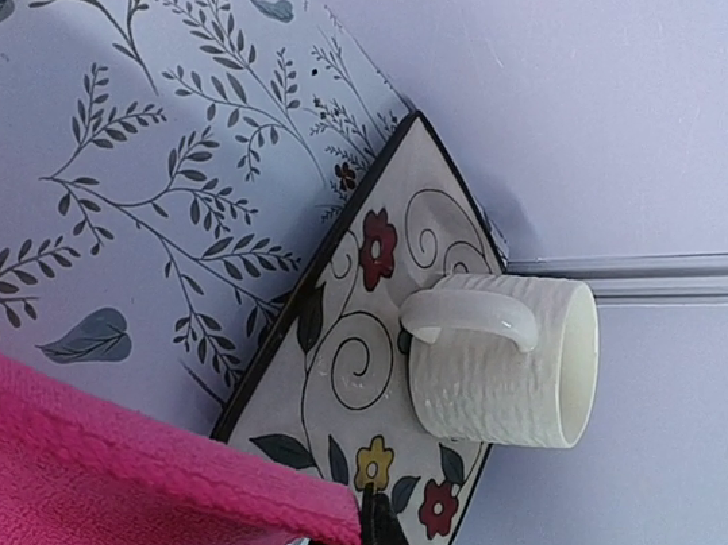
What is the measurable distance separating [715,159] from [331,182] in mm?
231

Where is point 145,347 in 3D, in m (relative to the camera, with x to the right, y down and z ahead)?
(-0.076, 0.026, 0.146)

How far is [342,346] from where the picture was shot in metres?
0.208

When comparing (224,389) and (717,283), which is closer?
(224,389)

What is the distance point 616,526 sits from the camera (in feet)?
0.874

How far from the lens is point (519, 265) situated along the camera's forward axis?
39.4cm

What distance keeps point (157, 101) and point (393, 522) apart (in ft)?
0.507

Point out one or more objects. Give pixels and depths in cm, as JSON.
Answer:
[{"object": "white mug", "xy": [499, 377], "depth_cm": 21.1}, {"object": "patterned plate", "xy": [336, 362], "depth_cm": 20.5}]

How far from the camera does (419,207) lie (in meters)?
0.259

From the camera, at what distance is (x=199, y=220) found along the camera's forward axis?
0.164 m

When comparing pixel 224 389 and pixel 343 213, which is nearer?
pixel 224 389

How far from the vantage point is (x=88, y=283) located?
131mm

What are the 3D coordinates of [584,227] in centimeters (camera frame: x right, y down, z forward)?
(16.9, -3.5, 32.5)

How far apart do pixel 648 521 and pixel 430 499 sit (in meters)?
0.169

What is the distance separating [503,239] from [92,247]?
0.317 meters

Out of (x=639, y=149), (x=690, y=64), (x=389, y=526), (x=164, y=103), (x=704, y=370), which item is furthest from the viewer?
(x=704, y=370)

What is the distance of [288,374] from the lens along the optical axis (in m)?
0.177

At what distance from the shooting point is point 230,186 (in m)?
0.175
